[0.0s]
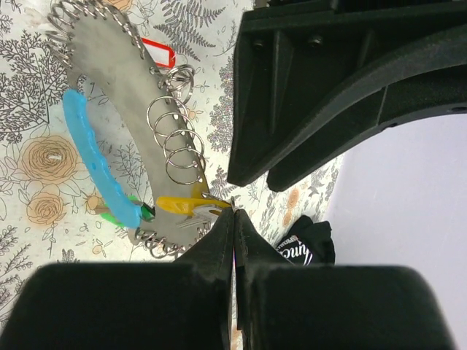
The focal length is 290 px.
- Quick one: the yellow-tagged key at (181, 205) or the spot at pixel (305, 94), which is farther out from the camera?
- The yellow-tagged key at (181, 205)
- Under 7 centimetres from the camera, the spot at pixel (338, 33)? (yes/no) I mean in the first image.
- No
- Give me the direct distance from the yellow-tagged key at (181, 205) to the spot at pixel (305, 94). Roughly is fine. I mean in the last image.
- 9 centimetres
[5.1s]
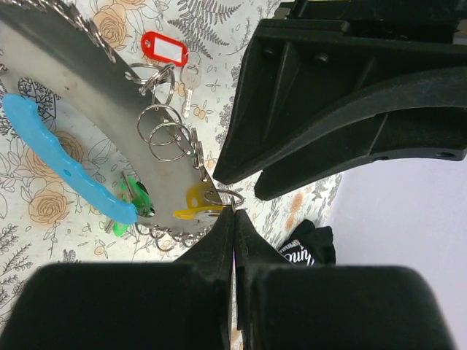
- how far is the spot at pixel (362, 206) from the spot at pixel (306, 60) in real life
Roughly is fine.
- 60 centimetres
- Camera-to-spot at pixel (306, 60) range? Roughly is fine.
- 14 centimetres
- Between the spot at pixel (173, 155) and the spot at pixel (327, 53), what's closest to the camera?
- The spot at pixel (327, 53)
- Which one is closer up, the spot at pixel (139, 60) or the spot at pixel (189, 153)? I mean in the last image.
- The spot at pixel (189, 153)
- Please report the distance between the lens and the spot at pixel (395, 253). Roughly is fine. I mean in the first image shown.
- 60 centimetres
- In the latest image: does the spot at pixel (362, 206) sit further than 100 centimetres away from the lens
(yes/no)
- No
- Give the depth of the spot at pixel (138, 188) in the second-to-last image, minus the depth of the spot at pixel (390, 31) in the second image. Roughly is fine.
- 17 centimetres
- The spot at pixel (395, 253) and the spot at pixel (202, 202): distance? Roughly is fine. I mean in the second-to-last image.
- 58 centimetres
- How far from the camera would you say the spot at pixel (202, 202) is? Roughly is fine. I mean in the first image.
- 16 centimetres
